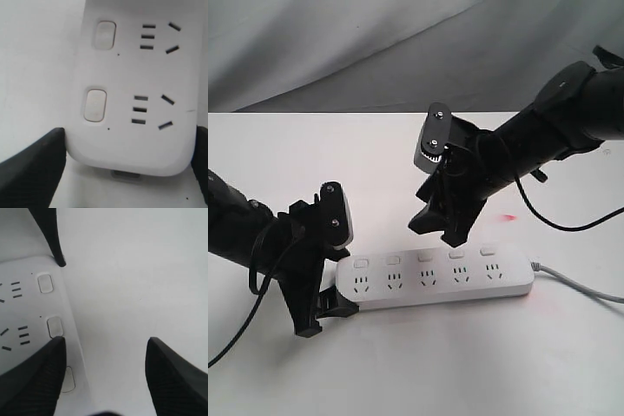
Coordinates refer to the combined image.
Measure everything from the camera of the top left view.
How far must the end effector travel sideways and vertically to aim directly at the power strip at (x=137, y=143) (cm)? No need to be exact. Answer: 0 centimetres right, 1 centimetre up
